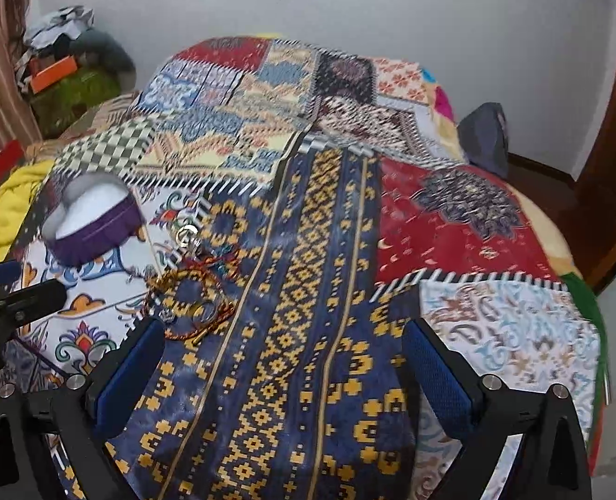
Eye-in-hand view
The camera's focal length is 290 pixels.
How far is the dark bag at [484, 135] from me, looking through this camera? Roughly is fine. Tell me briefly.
112 cm from the camera.
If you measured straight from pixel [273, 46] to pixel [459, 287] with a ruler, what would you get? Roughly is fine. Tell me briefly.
~76 cm
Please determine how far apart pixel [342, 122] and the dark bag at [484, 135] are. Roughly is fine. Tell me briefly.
Approximately 106 cm.
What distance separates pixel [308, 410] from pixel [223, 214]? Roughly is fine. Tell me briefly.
Around 17 cm.
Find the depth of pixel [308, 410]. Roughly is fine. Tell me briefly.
Pixel [308, 410] sits about 14 cm away.
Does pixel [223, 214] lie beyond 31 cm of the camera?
no
